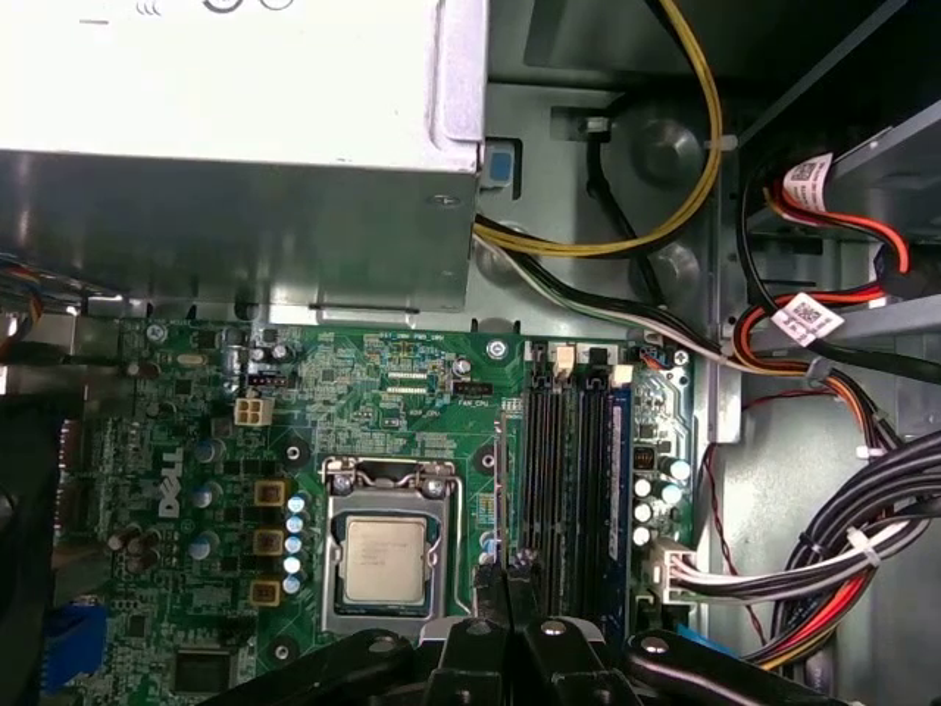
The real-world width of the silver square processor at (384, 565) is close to 3 cm.
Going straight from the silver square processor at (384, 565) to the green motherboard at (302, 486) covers 4 cm.
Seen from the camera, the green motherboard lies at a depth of 22 cm.
